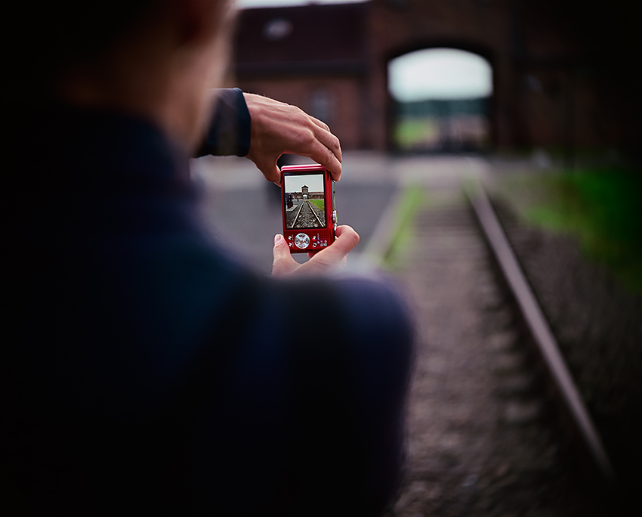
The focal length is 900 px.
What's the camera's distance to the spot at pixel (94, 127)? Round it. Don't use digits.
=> sixty-nine centimetres
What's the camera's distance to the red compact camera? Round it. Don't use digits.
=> ninety-seven centimetres
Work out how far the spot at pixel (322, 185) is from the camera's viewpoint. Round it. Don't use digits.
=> ninety-seven centimetres
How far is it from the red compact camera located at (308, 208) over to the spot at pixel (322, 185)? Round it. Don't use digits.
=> three centimetres
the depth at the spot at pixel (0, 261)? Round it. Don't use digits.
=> sixty-nine centimetres
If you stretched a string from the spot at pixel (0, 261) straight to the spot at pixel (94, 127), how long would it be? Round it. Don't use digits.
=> thirteen centimetres
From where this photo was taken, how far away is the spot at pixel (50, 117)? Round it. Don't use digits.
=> sixty-nine centimetres
